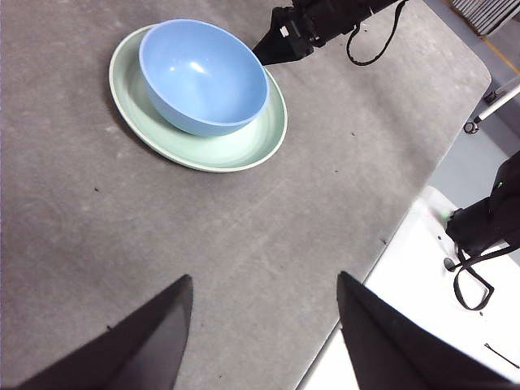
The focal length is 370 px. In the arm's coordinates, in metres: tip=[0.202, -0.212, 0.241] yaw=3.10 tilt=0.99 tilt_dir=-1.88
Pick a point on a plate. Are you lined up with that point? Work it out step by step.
Plate: at (244, 151)
Where the gripper would land if lowered vertically: (167, 374)
Gap right in the image ≈ 0.053 m
Gap up in the image ≈ 0.232 m
Image right, in the arm's axes = (cos(yaw), sin(yaw)) = (cos(3.10), sin(3.10)) = (-0.999, 0.042)
Image up, in the arm's axes = (-sin(yaw), cos(yaw)) = (-0.042, -0.999)
Move = gap right × image right + gap up × image up = 0.053 × (-0.999, 0.042) + 0.232 × (-0.042, -0.999) = (-0.063, -0.230) m
Goal = tip + move = (0.202, -0.212) + (-0.063, -0.230) = (0.139, -0.442) m
Distance to move = √((-0.063)² + (-0.230)²) = 0.238 m
Lined up (within 0.02 m)? 0.238 ≥ 0.02, so no
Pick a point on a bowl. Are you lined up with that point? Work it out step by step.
Bowl: at (203, 77)
Where the gripper would land if lowered vertically: (167, 374)
Gap right in the image ≈ -0.005 m, ignoring height (the point only appears right of the landing spot because of the viewpoint)
Gap up in the image ≈ 0.320 m
Image right, in the arm's axes = (cos(yaw), sin(yaw)) = (cos(3.10), sin(3.10)) = (-0.999, 0.042)
Image up, in the arm's axes = (-sin(yaw), cos(yaw)) = (-0.042, -0.999)
Move = gap right × image right + gap up × image up = -0.005 × (-0.999, 0.042) + 0.320 × (-0.042, -0.999) = (-0.008, -0.320) m
Goal = tip + move = (0.202, -0.212) + (-0.008, -0.320) = (0.194, -0.532) m
Distance to move = √((-0.008)² + (-0.320)²) = 0.320 m
Lined up (within 0.02 m)? 0.320 ≥ 0.02, so no
